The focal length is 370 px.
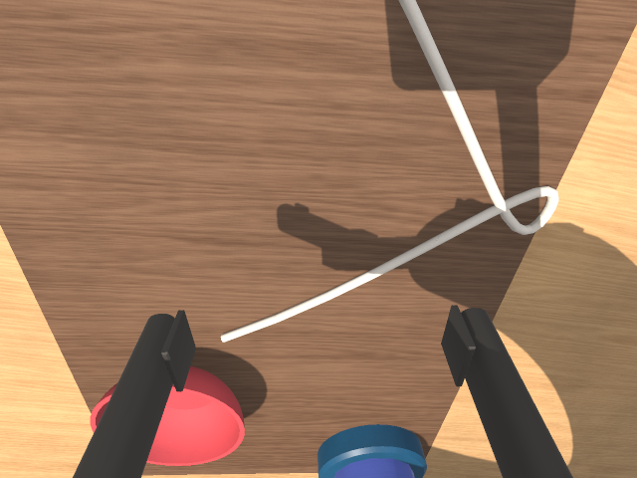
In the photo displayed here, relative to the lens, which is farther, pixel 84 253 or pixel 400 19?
pixel 84 253

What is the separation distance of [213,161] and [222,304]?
8.8cm

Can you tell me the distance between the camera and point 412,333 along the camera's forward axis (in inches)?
9.31

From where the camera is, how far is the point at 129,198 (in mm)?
174

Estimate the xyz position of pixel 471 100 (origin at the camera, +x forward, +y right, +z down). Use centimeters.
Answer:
(15.5, 6.4, -5.8)

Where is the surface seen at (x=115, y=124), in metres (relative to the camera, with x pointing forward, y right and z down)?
(0.155, -0.084, -0.047)

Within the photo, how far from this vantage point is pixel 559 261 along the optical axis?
20.9 cm

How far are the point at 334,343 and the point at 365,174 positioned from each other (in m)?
0.12

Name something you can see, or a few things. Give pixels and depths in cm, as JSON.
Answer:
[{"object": "bowl", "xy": [192, 422], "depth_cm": 26.6}]

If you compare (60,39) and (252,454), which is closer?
(60,39)

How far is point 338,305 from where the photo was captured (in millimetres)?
220

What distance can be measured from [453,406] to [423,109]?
9.21 inches

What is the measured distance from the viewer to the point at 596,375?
0.27 meters

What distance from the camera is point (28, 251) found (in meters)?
0.19

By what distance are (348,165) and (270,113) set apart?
4.2 centimetres

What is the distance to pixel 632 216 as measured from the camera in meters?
0.19

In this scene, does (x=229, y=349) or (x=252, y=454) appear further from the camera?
(x=252, y=454)

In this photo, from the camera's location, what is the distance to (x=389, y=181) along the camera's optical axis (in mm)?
175
